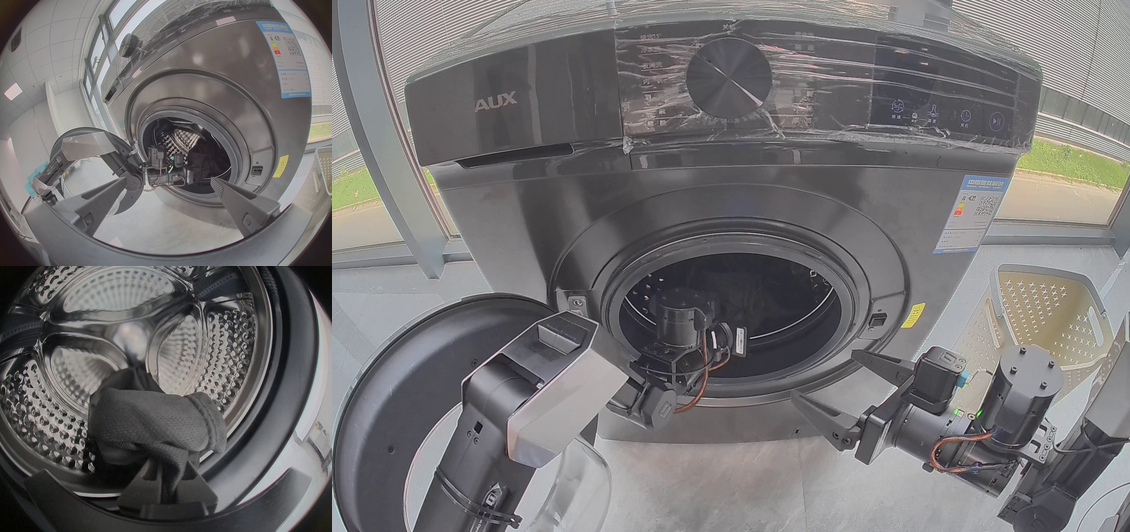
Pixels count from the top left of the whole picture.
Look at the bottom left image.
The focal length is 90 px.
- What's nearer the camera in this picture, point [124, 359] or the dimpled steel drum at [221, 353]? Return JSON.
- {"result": "point [124, 359]"}
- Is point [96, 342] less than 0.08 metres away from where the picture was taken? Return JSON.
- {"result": false}
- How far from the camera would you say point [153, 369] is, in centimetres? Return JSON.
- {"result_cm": 22.3}
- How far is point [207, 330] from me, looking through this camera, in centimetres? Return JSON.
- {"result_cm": 24.6}
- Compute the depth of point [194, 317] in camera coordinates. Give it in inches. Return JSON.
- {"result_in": 8.8}
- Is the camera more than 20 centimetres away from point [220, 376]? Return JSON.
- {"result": true}
